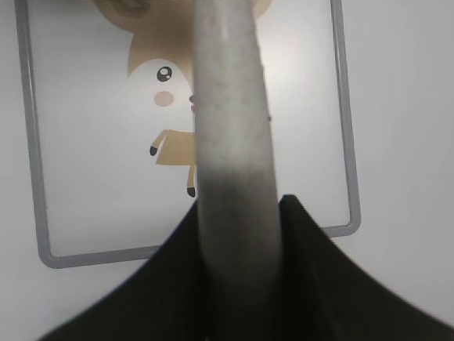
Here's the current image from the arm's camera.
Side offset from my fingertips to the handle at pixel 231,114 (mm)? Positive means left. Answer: 4
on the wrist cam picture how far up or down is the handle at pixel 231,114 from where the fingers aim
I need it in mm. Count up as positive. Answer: 45
